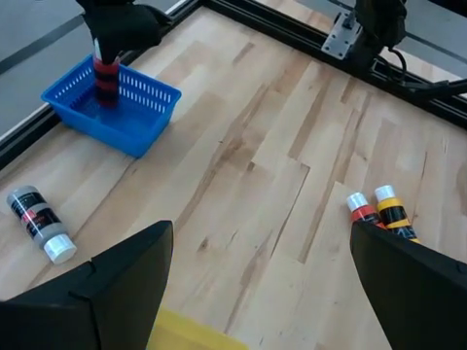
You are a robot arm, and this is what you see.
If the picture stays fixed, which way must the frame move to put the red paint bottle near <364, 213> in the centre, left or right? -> right
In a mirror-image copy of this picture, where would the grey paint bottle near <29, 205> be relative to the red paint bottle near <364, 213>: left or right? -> right
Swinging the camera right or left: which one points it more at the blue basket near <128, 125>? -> left
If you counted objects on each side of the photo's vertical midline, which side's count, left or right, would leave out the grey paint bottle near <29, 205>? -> right
